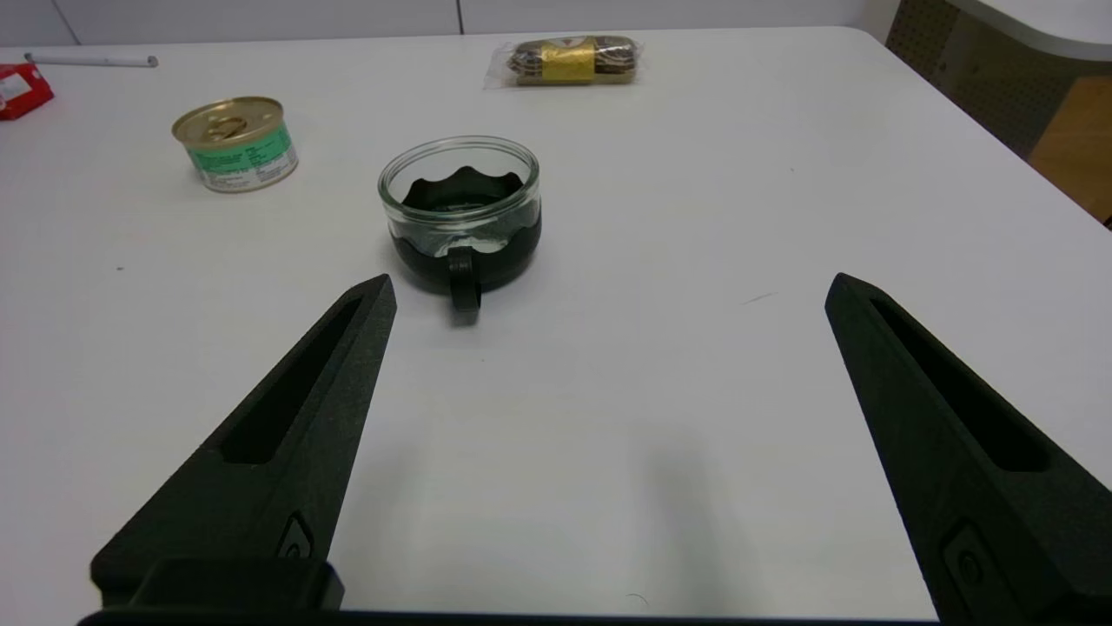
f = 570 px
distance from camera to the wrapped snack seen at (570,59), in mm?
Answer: ~510 mm
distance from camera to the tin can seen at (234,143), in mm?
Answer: ~373 mm
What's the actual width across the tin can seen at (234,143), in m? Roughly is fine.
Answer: ~0.06 m
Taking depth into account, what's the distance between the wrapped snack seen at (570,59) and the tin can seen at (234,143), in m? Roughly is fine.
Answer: ~0.29 m
